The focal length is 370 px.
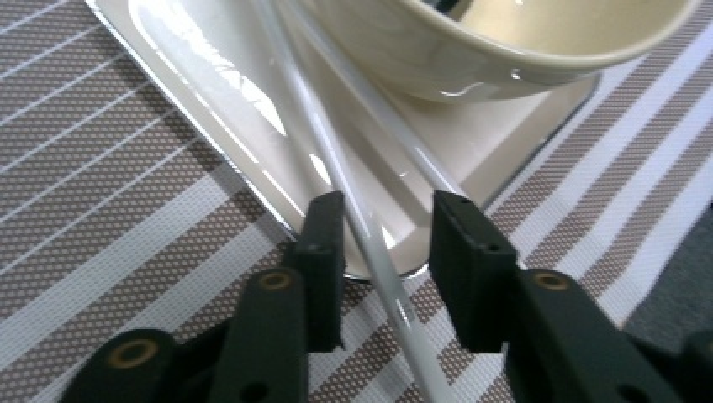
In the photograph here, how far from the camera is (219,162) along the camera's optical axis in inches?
4.96

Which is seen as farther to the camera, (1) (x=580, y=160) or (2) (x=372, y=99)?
(1) (x=580, y=160)

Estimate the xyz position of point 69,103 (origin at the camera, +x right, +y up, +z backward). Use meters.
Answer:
(-0.093, 0.032, -0.118)

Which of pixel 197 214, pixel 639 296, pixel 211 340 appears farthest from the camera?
pixel 639 296

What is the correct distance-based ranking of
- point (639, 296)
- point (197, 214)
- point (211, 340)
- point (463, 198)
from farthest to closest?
point (639, 296)
point (197, 214)
point (463, 198)
point (211, 340)

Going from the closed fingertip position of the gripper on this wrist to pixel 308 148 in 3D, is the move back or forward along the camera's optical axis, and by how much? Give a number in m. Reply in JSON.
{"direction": "forward", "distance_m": 0.019}

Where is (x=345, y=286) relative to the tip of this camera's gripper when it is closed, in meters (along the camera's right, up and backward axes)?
(-0.012, -0.022, -0.009)

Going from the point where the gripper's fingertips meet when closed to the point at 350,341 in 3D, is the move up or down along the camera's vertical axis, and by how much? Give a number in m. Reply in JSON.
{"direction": "down", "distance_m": 0.043}

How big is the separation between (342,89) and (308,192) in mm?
41

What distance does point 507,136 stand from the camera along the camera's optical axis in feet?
0.492

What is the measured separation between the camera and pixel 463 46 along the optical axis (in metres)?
0.078

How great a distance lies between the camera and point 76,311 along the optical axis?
0.110 meters

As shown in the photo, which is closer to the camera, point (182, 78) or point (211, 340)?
point (211, 340)

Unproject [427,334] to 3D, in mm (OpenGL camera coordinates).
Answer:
(26, -49, -133)

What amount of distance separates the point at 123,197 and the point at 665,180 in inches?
8.87

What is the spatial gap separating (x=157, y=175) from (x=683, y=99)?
24.0 cm

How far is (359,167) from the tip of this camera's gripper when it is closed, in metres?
0.030

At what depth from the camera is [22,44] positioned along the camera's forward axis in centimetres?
11.8

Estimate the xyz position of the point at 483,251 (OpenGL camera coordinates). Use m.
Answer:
(0.025, -0.010, -0.072)

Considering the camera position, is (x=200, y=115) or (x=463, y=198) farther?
(x=200, y=115)

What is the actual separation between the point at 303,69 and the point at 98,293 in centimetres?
10.1

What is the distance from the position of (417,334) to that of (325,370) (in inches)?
1.32

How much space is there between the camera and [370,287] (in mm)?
126

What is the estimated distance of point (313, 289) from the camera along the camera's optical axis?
0.235 feet

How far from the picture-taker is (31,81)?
117 mm

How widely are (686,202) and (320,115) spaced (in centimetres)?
17.4

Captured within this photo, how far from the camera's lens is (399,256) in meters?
0.131
